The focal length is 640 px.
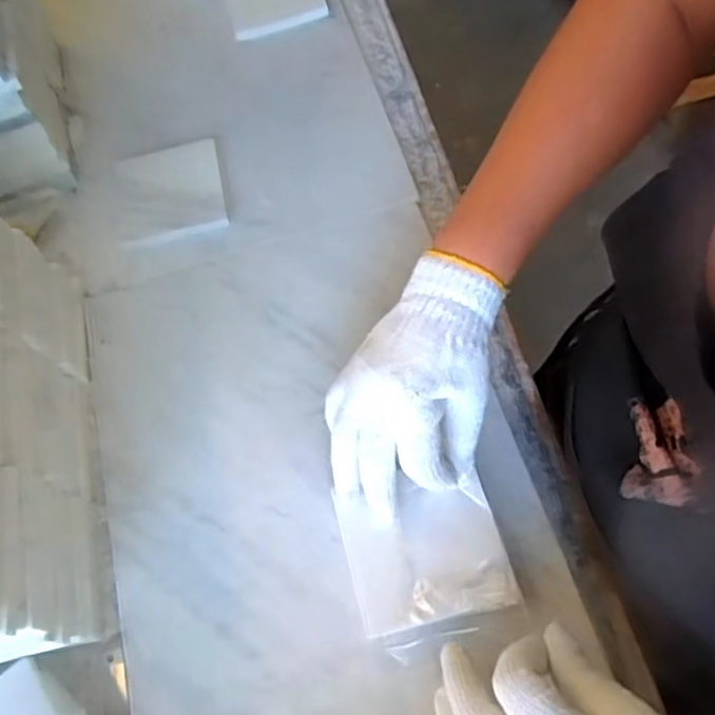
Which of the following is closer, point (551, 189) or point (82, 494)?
point (551, 189)

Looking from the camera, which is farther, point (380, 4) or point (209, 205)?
point (380, 4)

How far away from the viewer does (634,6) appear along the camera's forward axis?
348 mm

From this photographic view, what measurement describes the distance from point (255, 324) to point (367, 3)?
401 millimetres

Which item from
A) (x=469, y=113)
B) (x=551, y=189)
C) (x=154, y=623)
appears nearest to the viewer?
(x=551, y=189)

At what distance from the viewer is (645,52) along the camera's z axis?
1.148ft

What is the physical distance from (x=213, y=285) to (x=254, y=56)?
10.88 inches

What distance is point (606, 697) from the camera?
33.6cm

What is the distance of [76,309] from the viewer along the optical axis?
0.53m

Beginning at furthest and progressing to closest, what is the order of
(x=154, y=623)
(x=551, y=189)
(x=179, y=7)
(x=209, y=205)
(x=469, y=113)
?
(x=469, y=113), (x=179, y=7), (x=209, y=205), (x=154, y=623), (x=551, y=189)

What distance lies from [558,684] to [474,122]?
1.64 m

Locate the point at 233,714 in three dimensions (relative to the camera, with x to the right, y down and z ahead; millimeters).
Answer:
(-81, 232, 406)

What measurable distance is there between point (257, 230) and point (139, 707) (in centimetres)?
38.3

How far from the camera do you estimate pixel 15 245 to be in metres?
0.48

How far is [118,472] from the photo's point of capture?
0.48 meters

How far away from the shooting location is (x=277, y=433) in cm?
48.4

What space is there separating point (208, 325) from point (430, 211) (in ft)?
0.72

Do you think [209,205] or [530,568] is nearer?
[530,568]

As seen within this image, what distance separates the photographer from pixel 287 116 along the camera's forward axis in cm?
63.0

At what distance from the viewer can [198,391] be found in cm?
50.7

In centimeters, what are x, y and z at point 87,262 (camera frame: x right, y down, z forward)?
(-24.4, -8.6, 56.9)

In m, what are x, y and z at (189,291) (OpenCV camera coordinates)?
(-0.146, -0.057, 0.549)

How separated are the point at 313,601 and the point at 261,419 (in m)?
0.14
